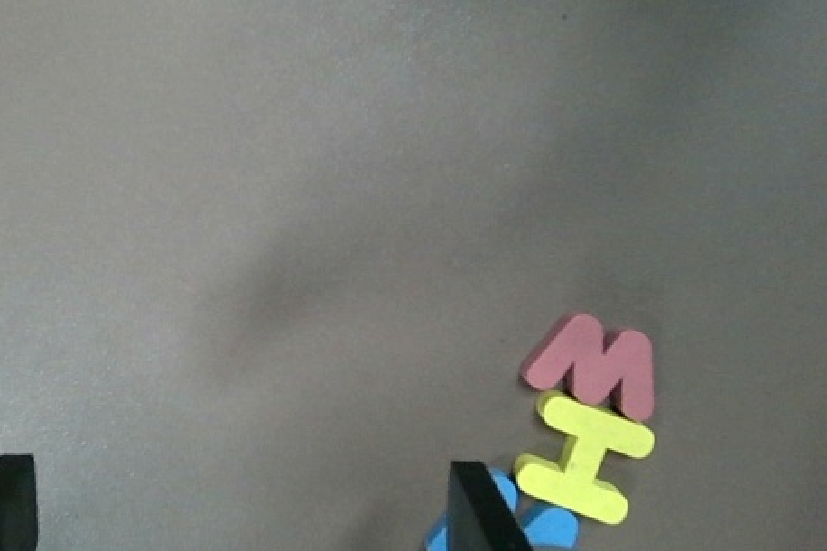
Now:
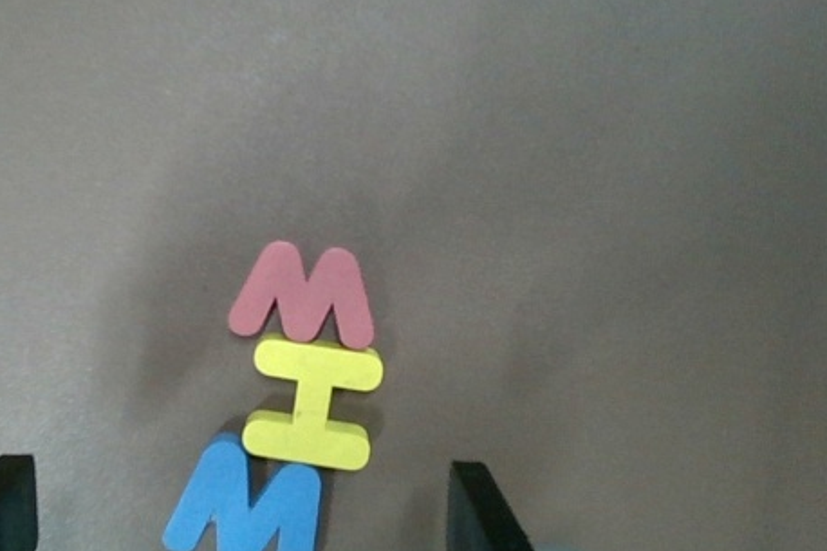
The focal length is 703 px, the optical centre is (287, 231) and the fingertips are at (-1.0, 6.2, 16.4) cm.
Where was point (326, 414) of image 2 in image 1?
[596, 471]
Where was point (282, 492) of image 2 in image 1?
[543, 530]
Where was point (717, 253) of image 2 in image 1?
out of view
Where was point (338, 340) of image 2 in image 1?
[618, 409]
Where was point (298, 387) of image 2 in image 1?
[577, 443]
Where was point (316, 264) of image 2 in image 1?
[615, 341]
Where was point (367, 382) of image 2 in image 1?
[638, 450]
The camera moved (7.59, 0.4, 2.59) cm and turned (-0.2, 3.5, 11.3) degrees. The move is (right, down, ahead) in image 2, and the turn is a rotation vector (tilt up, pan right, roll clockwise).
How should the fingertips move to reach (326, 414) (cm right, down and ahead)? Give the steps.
Same point in image 1: (596, 471)
Lens distortion: small
Without the rotation = (596, 471) rotated by (0.2, -3.5, -11.3) degrees = (585, 403)
Shift in x = 585 - 326 = 259 px
Pixels from centre = 585 - 287 = 298 px
Depth = (focal length * move right - pixels from centre * move ahead) / shift = (703 * 7.59 - 298 * 2.59) / 259 = (5335.77 - 771.82) / 259 = 4563.95 / 259 = 17.6 cm
Right of the camera = (x - centre x) * depth / focal length = (326 - 287) * 17.6 / 703 = 1.0 cm
Down from the camera = (y - centre y) * depth / focal length = (414 - 231) * 17.6 / 703 = 4.6 cm
From the fingertips = (right, down, depth) - fingertips = (1.0, 4.6, 17.6) - (-1.0, 6.2, 16.4) = (2.0, -1.6, 1.2) cm
Would closing now pinch that exact spot? maybe
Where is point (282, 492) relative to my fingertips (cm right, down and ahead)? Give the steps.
Same point in image 1: (543, 530)
Lens distortion: small
Without the rotation = (543, 530) rotated by (0.2, -3.5, -11.3) degrees = (547, 470)
Shift in x = 547 - 282 = 265 px
Pixels from centre = 547 - 287 = 260 px
Depth = (focal length * move right - pixels from centre * move ahead) / shift = (703 * 7.59 - 260 * 2.59) / 265 = (5335.77 - 673.4) / 265 = 4662.37 / 265 = 17.6 cm
Right of the camera = (x - centre x) * depth / focal length = (282 - 287) * 17.6 / 703 = -0.1 cm
Down from the camera = (y - centre y) * depth / focal length = (492 - 231) * 17.6 / 703 = 6.5 cm
From the fingertips = (right, down, depth) - fingertips = (-0.1, 6.5, 17.6) - (-1.0, 6.2, 16.4) = (0.9, 0.3, 1.2) cm
Would closing now pinch that exact spot? maybe
